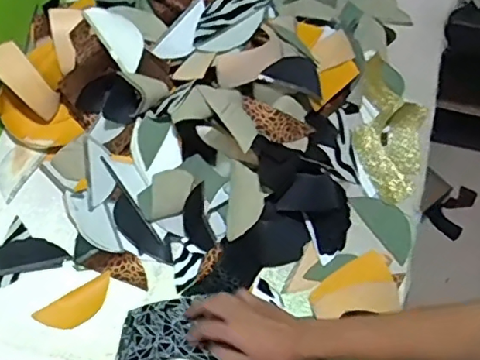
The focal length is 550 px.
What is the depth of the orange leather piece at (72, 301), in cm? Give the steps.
Edge pixels: (34, 320), (110, 275)
True size ≈ 11.2 cm
Apparent size = sqrt((110 - 34)^2 + (320 - 275)^2) = 88 px
Depth = focal length * true size / apparent size = 550 * 11.2 / 88 = 70.0 cm
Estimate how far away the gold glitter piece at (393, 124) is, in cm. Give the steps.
Edge pixels: (389, 66), (376, 194)
True size ≈ 18.8 cm
Apparent size = sqrt((389 - 376)^2 + (194 - 66)^2) = 129 px
Depth = focal length * true size / apparent size = 550 * 18.8 / 129 = 80.2 cm
